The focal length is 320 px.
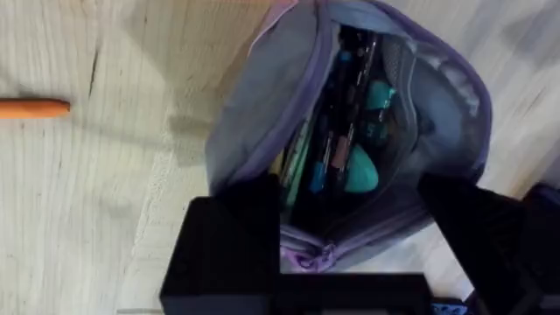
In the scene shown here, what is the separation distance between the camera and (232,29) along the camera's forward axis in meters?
0.196

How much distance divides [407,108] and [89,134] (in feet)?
0.675

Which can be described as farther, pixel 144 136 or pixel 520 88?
pixel 520 88

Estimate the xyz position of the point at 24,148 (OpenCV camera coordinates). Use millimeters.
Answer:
(-162, -8, 204)

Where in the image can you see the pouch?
(254, 114)

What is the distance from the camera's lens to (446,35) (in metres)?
0.229

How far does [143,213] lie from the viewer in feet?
0.806

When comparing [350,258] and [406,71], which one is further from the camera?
[350,258]

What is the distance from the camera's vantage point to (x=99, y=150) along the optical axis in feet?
0.704

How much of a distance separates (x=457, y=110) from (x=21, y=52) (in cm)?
24.9

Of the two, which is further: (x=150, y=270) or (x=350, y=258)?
(x=150, y=270)

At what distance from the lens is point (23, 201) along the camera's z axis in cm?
22.0

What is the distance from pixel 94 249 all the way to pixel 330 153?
19.9cm

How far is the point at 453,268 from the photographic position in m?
0.371

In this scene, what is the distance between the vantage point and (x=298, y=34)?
0.172 meters

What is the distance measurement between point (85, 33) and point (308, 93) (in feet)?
0.432

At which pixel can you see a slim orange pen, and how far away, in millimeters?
[33,108], 188 millimeters

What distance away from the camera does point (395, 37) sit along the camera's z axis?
0.620 ft

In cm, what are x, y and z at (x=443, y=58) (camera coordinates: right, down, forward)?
(9.1, -5.6, 17.5)
